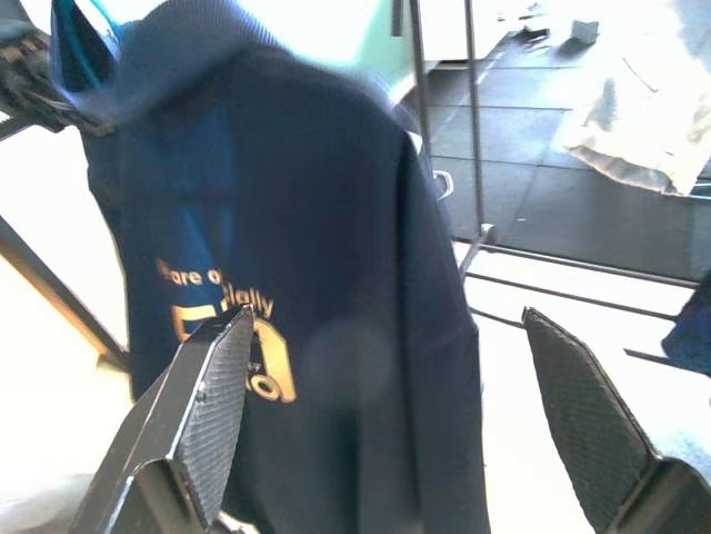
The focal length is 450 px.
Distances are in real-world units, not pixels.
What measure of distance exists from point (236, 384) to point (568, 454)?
7.0 cm

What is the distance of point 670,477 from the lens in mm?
64

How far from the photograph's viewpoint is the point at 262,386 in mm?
301

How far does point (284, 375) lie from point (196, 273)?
0.093m

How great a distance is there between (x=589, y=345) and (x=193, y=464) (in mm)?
73

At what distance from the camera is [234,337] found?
0.316ft

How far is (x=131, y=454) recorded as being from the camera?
0.215 feet

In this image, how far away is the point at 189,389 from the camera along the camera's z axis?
0.247 feet

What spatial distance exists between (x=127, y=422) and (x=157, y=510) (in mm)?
14

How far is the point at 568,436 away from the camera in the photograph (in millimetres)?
89

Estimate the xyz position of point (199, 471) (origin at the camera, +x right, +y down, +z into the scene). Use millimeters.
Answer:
(-26, 34, 73)

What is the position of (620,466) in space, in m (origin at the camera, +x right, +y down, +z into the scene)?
(0.042, 0.033, 0.071)

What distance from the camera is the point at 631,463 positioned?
2.68 inches

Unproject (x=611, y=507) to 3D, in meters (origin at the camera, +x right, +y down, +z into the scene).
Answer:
(0.042, 0.041, 0.074)

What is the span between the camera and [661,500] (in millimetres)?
66

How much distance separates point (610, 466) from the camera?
0.241 ft

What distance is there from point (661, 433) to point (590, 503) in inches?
0.88
